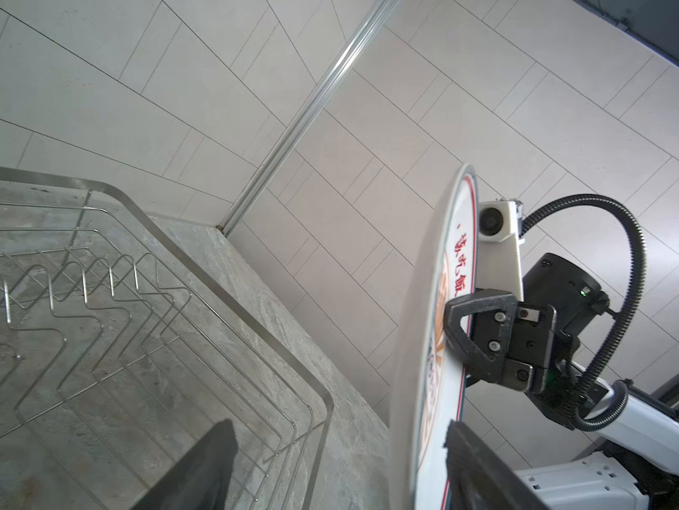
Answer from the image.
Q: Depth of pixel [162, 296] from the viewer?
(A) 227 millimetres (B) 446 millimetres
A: B
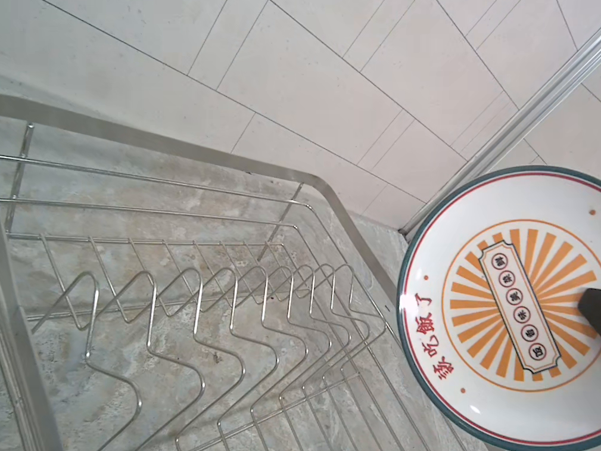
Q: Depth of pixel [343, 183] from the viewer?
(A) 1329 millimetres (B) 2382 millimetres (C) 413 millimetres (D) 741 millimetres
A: D
